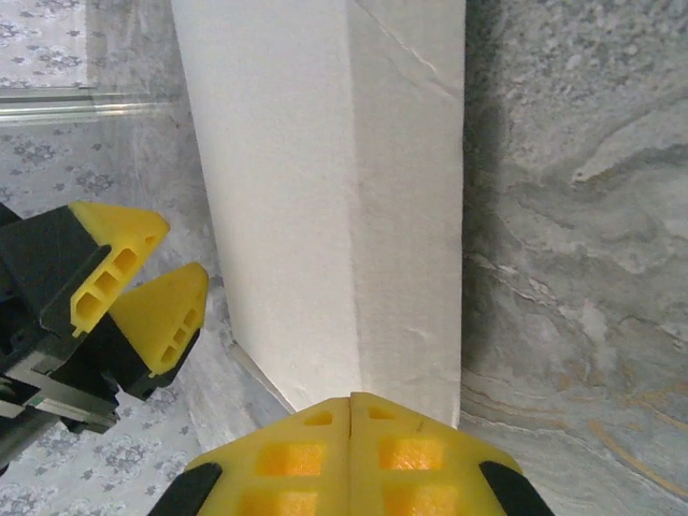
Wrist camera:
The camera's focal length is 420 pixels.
Looking at this photo, what's the depth of pixel (499,385) in cm? Digits only.

12.4

So how far away from us is pixel (189,413) in this picture in cm? Digits only.

62.6

Estimate how far from the lens pixel (355,17) is. In cm, please. Digits only.

8.5

quick q: pixel (377,90) farther from cam than pixel (173,52)?

No.

I'd like the distance from the camera to pixel (487,397). In cm, please. Digits only.

12.9

